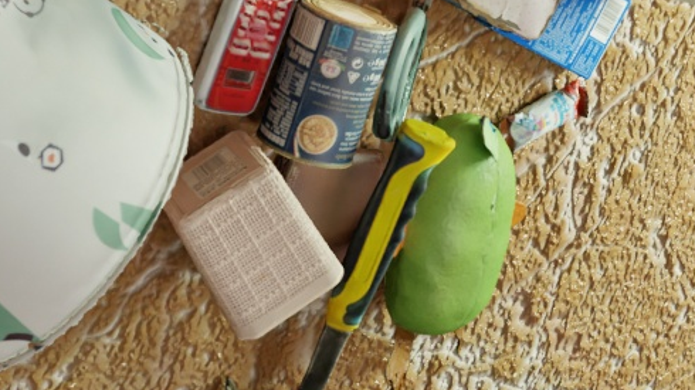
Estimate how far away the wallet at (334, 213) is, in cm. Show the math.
Endpoints: (379, 153), (337, 262)
Actual size ~ 9.3 cm
Apparent size = sqrt((379 - 337)**2 + (262 - 153)**2) = 117 px
Focal length ~ 1300 px
Distance from the camera = focal length * actual size / apparent size = 1300 * 9.3 / 117 = 103.3 cm
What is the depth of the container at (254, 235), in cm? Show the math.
Endpoints: (192, 156), (297, 313)
Actual size ~ 13.6 cm
Apparent size = sqrt((297 - 192)**2 + (313 - 156)**2) = 189 px
Distance from the camera = focal length * actual size / apparent size = 1300 * 13.6 / 189 = 93.5 cm
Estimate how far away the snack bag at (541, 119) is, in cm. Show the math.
Endpoints: (506, 138), (587, 93)
Actual size ~ 8.4 cm
Apparent size = sqrt((587 - 506)**2 + (138 - 93)**2) = 93 px
Distance from the camera = focal length * actual size / apparent size = 1300 * 8.4 / 93 = 117.4 cm
